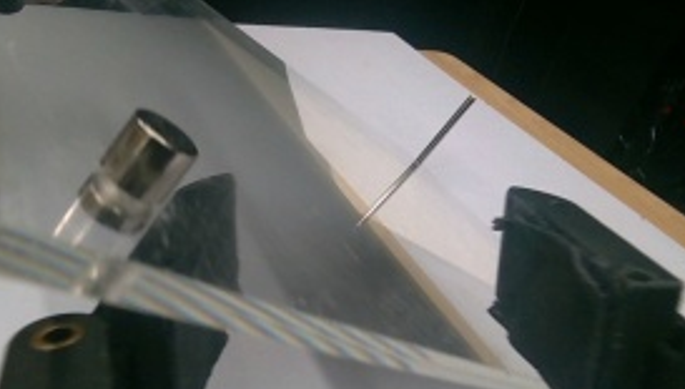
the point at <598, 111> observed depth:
154.8 centimetres
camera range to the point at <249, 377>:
23.9 centimetres
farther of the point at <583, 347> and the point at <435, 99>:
The point at <435, 99>
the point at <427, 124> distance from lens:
51.0 centimetres
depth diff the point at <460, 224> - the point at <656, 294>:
31.0 centimetres
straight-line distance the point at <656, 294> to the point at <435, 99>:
50.9 centimetres
